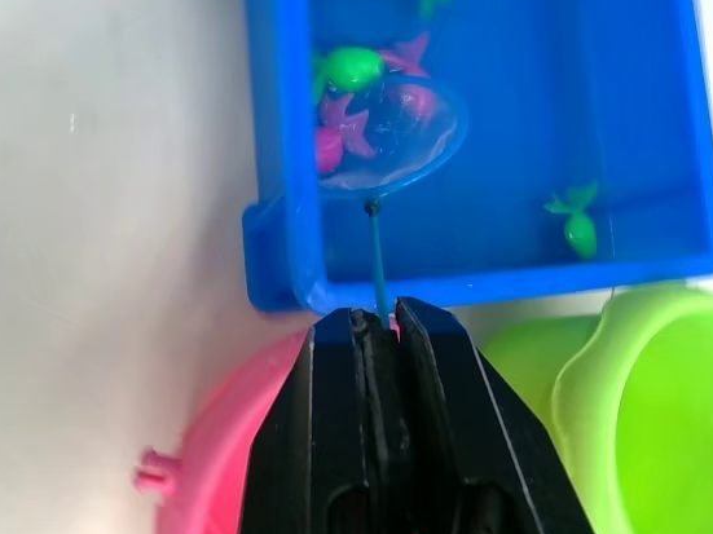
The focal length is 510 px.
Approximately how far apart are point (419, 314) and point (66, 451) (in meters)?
0.177

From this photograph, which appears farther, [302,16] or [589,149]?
[589,149]

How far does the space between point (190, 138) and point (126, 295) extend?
0.072m

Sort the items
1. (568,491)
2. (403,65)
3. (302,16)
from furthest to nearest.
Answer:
1. (403,65)
2. (302,16)
3. (568,491)

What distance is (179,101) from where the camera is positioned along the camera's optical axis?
218 millimetres

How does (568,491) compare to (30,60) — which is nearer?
(568,491)

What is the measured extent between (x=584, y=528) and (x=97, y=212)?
0.666ft

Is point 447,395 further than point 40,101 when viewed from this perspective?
No

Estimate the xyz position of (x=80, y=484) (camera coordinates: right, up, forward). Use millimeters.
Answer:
(-107, -84, 191)

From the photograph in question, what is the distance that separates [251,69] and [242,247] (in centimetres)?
7.9

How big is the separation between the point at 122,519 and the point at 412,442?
0.181 metres

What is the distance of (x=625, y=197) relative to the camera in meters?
0.250

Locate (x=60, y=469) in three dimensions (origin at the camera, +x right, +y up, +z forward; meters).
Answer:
(-0.114, -0.078, 0.189)

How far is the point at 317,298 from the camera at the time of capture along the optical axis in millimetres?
153

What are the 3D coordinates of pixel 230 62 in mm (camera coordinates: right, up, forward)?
(-56, 92, 227)

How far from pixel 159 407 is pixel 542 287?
0.159 m

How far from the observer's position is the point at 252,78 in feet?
0.733

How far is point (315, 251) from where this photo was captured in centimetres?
15.4

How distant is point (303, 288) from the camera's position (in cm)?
15.3

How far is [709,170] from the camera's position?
0.730 ft

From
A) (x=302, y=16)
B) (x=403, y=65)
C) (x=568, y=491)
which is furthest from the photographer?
(x=403, y=65)

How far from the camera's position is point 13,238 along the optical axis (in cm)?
19.1

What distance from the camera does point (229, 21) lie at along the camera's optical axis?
22.7cm
